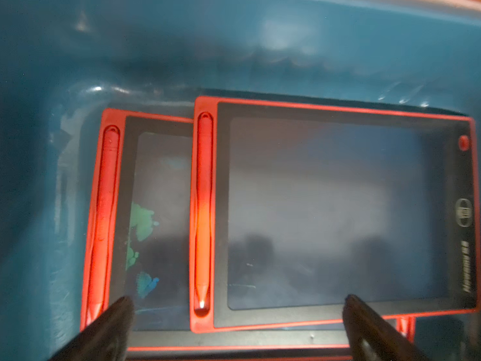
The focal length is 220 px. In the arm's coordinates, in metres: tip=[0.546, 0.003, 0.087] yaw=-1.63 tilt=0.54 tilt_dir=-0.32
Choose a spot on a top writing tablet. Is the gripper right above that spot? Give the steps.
Top writing tablet: pixel (332, 209)
Going straight down, the gripper lands at: (225, 265)
Gap right in the picture ≈ 0.084 m
Gap up in the picture ≈ 0.036 m
Picture right, in the arm's axes = (cos(yaw), sin(yaw)) = (cos(-1.63), sin(-1.63)) = (-0.059, -0.998)
Picture up, in the arm's axes = (-sin(yaw), cos(yaw)) = (0.998, -0.059)
Move = gap right × picture right + gap up × picture up = 0.084 × (-0.059, -0.998) + 0.036 × (0.998, -0.059) = (0.031, -0.086) m
New position = tip + move = (0.546, 0.003) + (0.031, -0.086) = (0.577, -0.083) m
Length of the move = √(0.031² + (-0.086)²) = 0.091 m
Lined up (within 0.02 m)? 0.091 ≥ 0.02, so no
